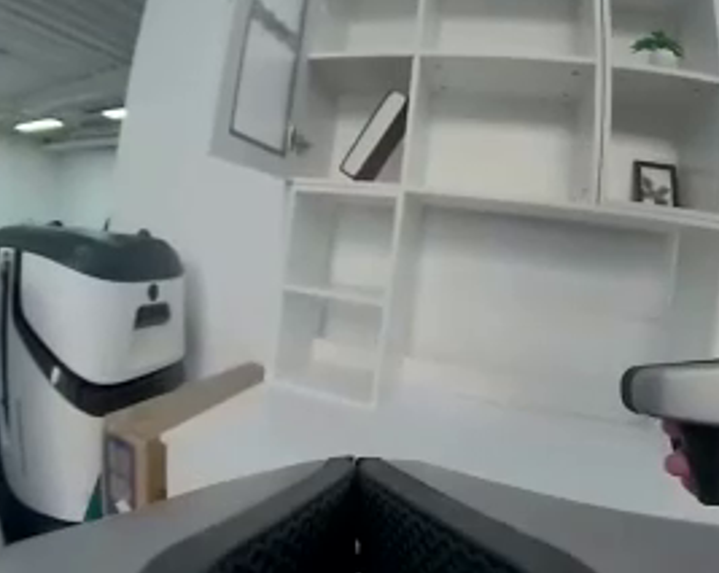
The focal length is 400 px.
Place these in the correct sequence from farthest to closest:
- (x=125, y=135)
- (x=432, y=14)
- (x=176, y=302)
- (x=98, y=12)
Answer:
(x=98, y=12), (x=125, y=135), (x=176, y=302), (x=432, y=14)

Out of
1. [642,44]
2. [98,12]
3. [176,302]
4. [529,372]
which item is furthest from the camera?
[98,12]

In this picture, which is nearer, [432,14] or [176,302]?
[432,14]

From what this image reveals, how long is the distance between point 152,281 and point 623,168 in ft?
4.500

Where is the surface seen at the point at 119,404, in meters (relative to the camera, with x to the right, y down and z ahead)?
(-0.687, 0.351, 1.057)

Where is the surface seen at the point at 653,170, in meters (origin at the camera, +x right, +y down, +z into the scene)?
(0.757, -0.287, 0.888)

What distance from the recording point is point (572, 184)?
952mm

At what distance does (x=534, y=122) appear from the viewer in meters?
0.992

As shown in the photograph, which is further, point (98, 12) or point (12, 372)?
point (98, 12)

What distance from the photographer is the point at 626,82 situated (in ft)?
2.478

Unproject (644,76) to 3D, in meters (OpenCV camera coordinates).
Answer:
(0.627, -0.449, 0.712)

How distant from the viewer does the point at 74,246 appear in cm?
98.8

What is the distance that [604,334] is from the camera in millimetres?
1001

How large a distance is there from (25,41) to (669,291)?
438.2cm

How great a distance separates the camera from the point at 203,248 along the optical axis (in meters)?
1.490

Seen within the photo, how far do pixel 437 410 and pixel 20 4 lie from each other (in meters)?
3.539

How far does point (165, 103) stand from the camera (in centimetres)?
154.6

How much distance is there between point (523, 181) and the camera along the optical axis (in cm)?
101.5

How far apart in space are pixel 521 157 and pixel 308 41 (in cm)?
63.1

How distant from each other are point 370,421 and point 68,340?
81.8 cm

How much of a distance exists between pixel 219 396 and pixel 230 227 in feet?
2.132

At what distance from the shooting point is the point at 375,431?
82.9 cm

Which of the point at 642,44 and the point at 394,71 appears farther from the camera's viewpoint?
the point at 394,71
